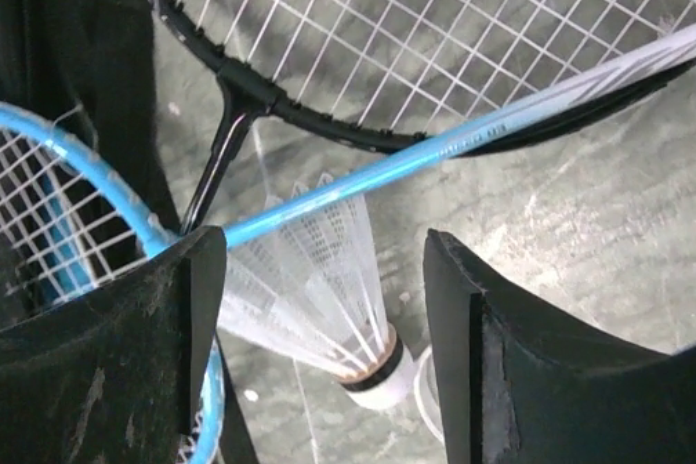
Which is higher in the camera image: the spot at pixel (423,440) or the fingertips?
The fingertips.
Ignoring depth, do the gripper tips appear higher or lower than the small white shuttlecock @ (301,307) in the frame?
Higher.
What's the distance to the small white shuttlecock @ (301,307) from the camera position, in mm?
201 mm.
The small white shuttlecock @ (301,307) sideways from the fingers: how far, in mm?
10 mm to the left.
